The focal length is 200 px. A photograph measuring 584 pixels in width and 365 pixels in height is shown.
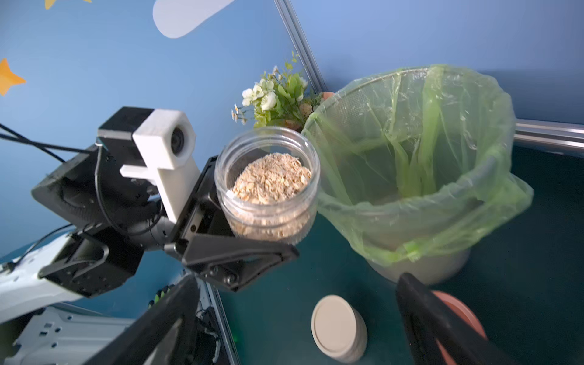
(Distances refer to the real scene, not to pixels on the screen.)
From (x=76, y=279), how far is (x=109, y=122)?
0.176 meters

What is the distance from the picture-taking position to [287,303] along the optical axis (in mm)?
477

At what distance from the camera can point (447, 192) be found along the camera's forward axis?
0.181 metres

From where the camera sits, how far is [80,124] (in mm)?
483

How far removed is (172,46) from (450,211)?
66.5 cm

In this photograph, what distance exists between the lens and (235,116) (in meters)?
0.541

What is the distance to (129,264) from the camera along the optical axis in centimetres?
20.9

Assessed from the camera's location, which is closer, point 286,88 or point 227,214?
point 227,214

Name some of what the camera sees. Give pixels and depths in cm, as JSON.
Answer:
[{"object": "bin", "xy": [457, 196], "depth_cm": 18.1}, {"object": "open jar", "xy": [269, 218], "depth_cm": 14.0}]

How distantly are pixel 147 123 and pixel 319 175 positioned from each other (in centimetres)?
12.3

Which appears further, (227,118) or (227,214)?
(227,118)

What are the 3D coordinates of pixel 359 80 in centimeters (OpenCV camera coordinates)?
(11.9, -15.0, 36.1)

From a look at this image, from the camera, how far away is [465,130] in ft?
0.944

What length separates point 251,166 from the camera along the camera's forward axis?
172mm

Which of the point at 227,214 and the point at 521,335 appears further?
the point at 521,335

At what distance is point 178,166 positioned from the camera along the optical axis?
0.144m

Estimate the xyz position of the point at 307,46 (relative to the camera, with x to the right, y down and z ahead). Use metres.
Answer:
(0.051, -0.401, 0.710)

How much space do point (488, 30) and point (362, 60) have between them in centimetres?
28.4
